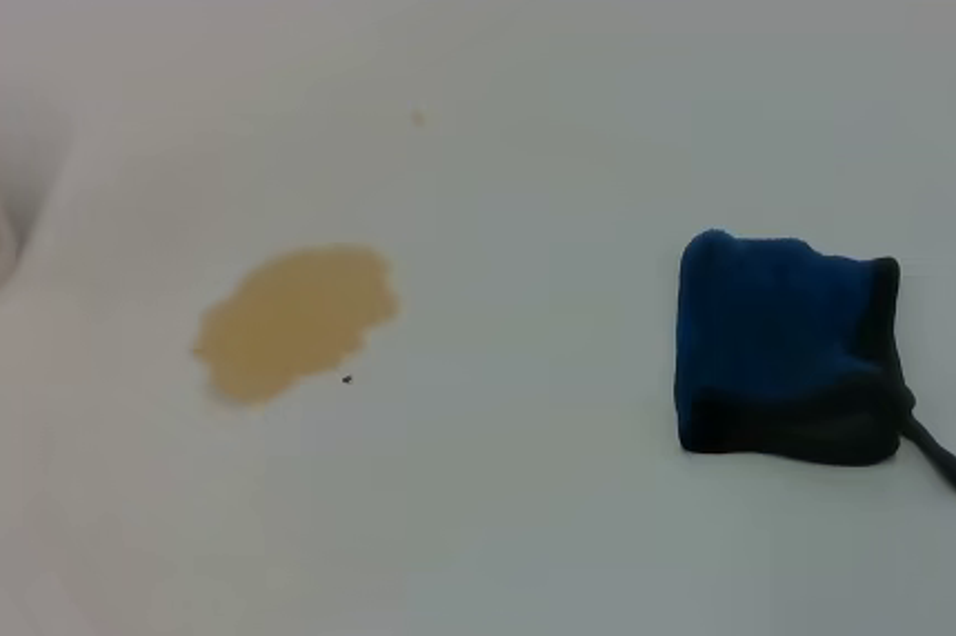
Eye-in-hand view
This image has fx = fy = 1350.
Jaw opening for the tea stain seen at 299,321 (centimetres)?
around 9.0 centimetres
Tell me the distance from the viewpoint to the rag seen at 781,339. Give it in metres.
around 0.583 metres
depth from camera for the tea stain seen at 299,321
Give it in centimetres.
around 61.6 centimetres
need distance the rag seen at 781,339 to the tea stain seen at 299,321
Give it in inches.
around 8.6 inches
